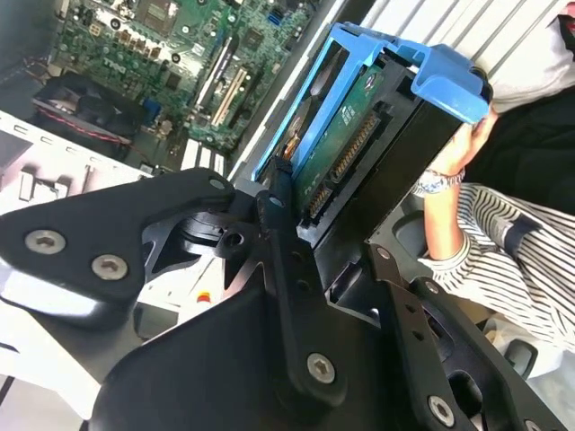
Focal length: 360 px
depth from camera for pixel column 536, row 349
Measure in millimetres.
2071mm
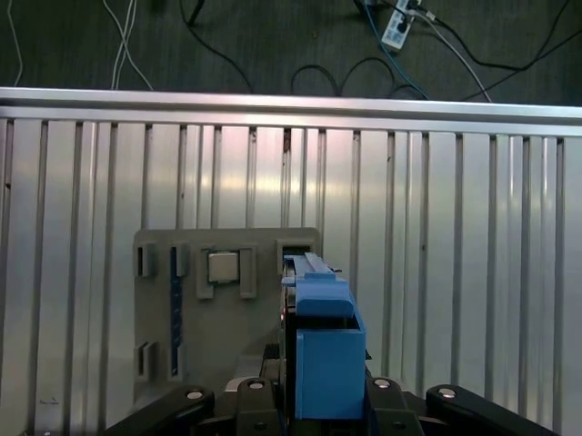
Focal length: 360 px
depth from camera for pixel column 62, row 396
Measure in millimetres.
404mm
